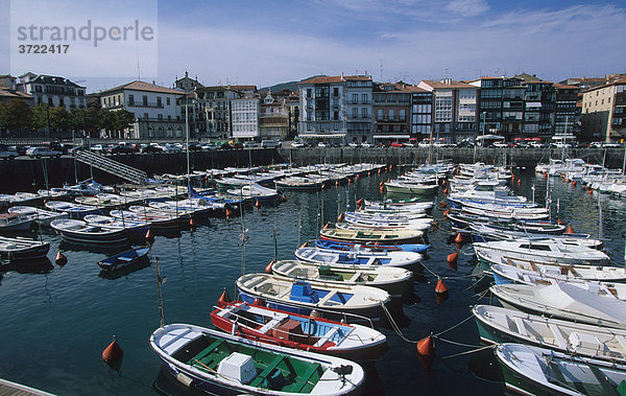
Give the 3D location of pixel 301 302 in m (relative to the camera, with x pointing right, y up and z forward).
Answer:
(-0.58, -5.02, 18.58)

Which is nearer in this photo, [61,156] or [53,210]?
[53,210]

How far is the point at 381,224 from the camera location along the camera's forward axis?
35125 millimetres

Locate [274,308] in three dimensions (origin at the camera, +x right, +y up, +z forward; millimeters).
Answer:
(-1878, -5453, 19047)

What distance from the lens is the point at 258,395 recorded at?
1279 centimetres

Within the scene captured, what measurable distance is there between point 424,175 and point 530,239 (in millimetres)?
42419

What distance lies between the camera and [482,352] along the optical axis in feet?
57.4

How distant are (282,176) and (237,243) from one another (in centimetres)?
3914

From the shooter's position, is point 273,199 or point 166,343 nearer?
point 166,343

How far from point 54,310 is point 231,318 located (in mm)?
11747

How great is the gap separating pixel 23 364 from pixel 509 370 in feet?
65.9

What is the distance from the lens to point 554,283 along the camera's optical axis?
18938 mm

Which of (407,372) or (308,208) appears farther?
(308,208)

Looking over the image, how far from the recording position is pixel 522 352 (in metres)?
14.4

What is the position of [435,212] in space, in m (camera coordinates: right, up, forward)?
(14.64, -1.74, 46.12)

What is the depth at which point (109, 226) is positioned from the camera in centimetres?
3519

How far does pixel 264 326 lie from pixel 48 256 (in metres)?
24.0

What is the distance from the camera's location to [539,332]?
1616 centimetres

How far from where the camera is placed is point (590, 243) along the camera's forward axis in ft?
89.6

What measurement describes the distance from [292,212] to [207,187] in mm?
26475

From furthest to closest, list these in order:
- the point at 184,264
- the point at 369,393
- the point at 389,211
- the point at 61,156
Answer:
the point at 61,156 > the point at 389,211 > the point at 184,264 > the point at 369,393

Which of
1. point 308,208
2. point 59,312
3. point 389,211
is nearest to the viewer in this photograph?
point 59,312

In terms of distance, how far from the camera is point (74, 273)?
27.8m
